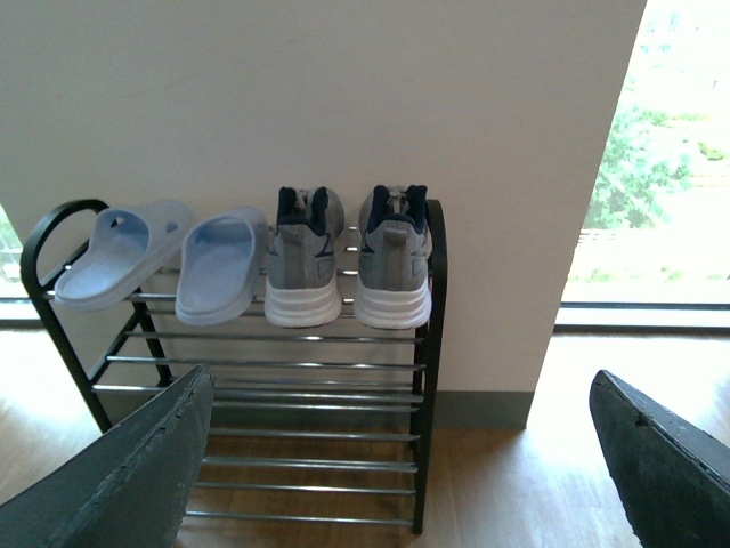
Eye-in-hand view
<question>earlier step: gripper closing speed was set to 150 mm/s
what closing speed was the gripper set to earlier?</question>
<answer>it was set to 150 mm/s.</answer>
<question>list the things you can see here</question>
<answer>shoe rack, slip-on clogs, grey sneakers, wall, windows, floor, gripper fingers</answer>
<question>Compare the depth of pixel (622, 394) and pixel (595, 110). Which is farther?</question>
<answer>Pixel (595, 110).</answer>
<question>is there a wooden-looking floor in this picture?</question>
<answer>yes, the floor looks like brown wood.</answer>
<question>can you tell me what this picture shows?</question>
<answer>a black and metal shoe rack stands against a plain wall with a pair of light slip-on clogs and a pair of grey sneakers on top, with bright windows on either side and dark gripper fingers at the bottom edges.</answer>
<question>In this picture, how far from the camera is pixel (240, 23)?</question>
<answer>48.6 cm.</answer>
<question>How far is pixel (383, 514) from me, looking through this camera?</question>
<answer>81.4 cm.</answer>
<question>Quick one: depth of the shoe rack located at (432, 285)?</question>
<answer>45.4 cm.</answer>
